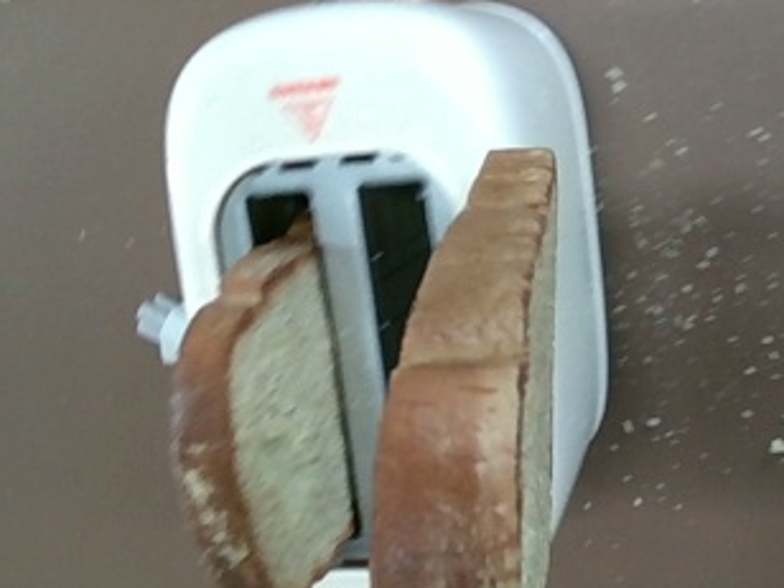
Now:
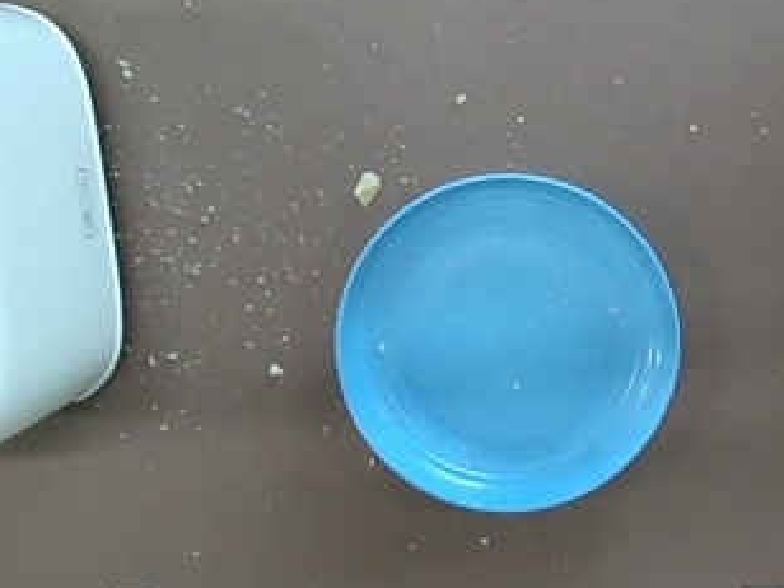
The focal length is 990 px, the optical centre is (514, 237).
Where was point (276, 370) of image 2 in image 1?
[778, 446]
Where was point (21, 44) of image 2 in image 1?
[537, 65]
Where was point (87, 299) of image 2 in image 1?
[589, 368]
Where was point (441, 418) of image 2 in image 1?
out of view
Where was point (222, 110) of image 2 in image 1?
[733, 132]
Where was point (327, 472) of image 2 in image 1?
out of view
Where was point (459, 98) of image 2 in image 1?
out of view
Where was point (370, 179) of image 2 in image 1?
out of view
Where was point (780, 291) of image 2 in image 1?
out of view
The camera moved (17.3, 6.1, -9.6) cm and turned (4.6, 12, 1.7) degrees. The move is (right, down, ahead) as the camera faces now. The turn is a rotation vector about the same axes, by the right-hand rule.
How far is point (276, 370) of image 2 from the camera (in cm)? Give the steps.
Same point in image 1: (778, 446)
Lens distortion: small
Corrected for the turn = (778, 446) rotated by (-4.6, -12, -1.7) degrees = (575, 517)
Parallax in x = 575 − 276 = 299 px
Pixels from centre = 575 − 514 = 61 px
Depth = (focal length × move right − pixels from centre × move ahead) ÷ parallax = (990 × 17.3 − 61 × (-9.6)) ÷ 299 = (17127 − (-585.6)) ÷ 299 = 17712.6 ÷ 299 = 59.2 cm
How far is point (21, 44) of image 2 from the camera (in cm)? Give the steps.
Same point in image 1: (537, 65)
Lens distortion: small
Corrected for the turn = (537, 65) rotated by (-4.6, -12, -1.7) degrees = (324, 146)
Parallax in x = 324 − 21 = 303 px
Pixels from centre = 324 − 514 = -190 px
Depth = (focal length × move right − pixels from centre × move ahead) ÷ parallax = (990 × 17.3 − (-190) × (-9.6)) ÷ 303 = (17127 − 1824) ÷ 303 = 15303 ÷ 303 = 50.5 cm
